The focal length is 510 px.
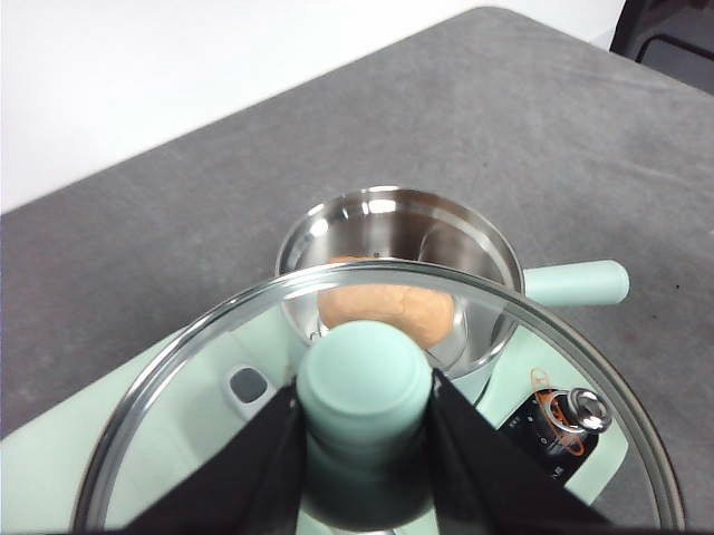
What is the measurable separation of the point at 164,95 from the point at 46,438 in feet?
1.365

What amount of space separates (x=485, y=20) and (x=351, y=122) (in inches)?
14.15

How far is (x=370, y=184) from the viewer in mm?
582

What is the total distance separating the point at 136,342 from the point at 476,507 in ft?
1.407

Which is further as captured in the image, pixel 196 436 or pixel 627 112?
pixel 627 112

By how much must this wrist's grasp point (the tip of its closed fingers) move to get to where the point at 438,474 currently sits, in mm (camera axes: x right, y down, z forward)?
(13, 9, -29)

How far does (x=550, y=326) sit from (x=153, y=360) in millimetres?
129

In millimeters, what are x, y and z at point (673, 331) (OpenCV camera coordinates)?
(283, 59, 469)

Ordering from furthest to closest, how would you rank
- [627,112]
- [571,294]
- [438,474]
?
[627,112]
[571,294]
[438,474]

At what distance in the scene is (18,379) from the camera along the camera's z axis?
420mm

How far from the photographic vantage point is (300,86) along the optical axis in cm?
70.6

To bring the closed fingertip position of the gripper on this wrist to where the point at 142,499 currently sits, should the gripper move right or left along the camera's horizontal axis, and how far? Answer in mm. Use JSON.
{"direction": "left", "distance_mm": 125}

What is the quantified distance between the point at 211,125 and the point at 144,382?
55.1 centimetres

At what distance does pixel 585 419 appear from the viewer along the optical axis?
333 mm

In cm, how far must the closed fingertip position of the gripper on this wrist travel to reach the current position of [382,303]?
19.6

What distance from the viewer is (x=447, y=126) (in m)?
0.656

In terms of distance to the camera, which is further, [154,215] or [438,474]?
[154,215]

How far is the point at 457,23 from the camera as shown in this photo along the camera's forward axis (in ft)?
2.731

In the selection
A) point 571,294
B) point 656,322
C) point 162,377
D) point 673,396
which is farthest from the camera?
point 656,322

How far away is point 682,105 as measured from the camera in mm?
700

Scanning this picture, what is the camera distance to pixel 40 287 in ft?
1.584

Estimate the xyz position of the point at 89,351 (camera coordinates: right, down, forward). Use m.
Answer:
(-0.236, 0.072, 0.436)

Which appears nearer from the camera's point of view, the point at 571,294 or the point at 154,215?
the point at 571,294

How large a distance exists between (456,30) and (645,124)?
329mm

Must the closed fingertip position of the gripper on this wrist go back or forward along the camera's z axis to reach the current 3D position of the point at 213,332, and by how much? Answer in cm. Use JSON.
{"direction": "forward", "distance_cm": 5.0}

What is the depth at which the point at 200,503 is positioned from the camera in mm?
72

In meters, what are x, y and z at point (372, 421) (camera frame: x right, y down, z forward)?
(0.001, 0.030, 0.098)
